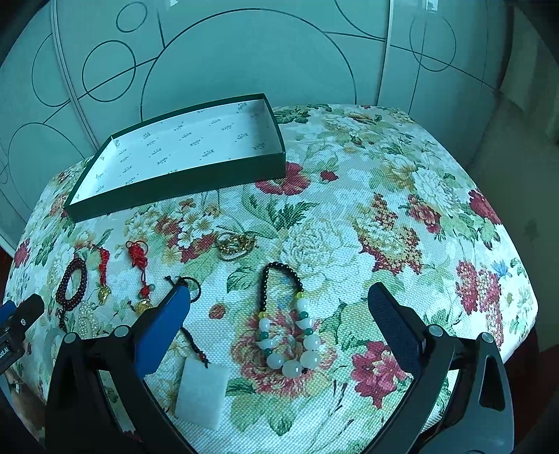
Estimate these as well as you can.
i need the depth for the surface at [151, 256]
7.3 in
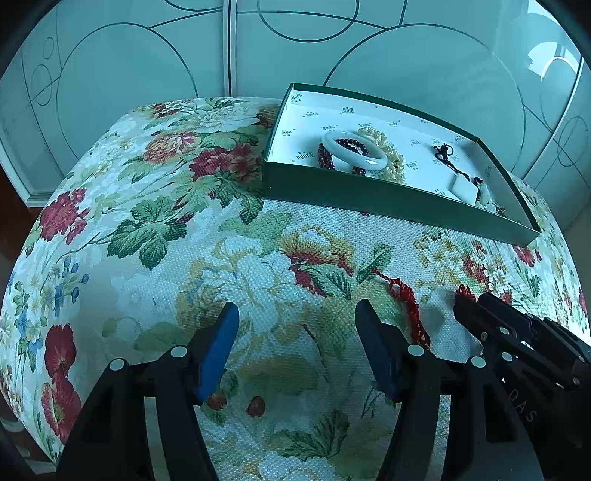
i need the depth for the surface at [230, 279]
5.4 in
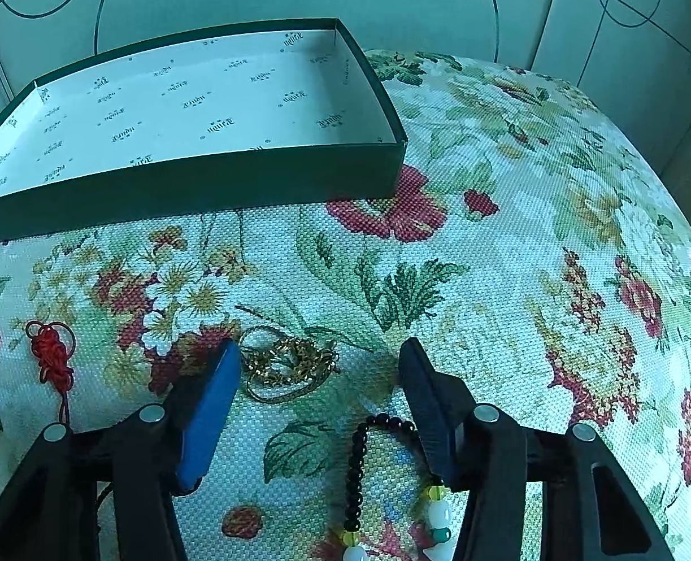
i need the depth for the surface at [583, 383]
5.0 in
